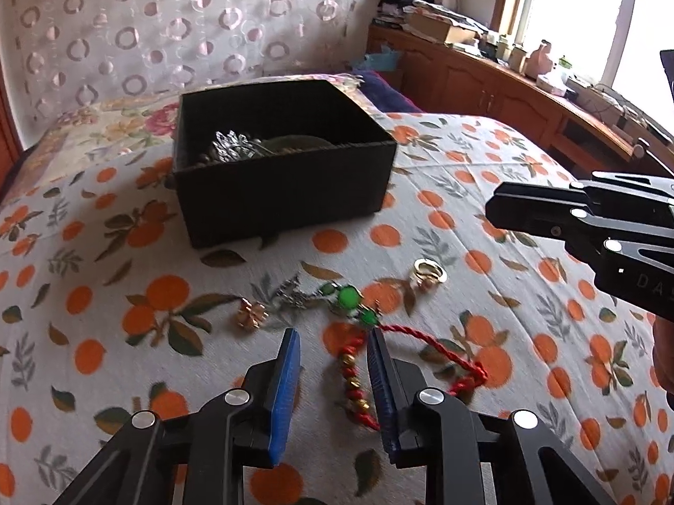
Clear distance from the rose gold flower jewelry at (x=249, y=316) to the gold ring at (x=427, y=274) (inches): 3
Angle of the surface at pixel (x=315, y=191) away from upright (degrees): 2
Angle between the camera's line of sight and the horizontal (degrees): 47
